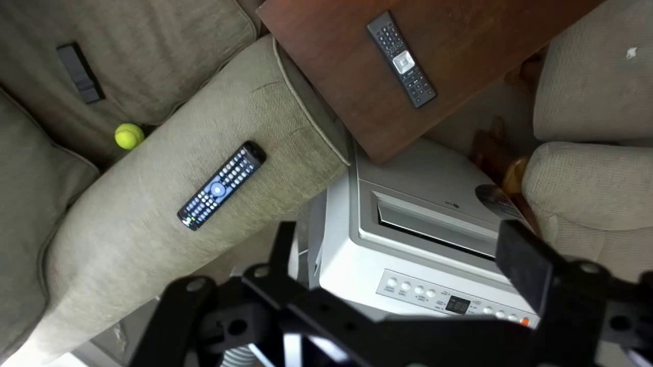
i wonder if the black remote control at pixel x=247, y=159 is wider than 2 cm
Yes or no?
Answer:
yes
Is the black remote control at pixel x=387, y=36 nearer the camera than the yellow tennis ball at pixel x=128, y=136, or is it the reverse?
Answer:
the black remote control
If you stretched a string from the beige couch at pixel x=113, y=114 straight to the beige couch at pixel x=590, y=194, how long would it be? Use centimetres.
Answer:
about 118.9 cm
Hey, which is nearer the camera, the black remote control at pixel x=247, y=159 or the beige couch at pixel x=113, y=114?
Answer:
the black remote control
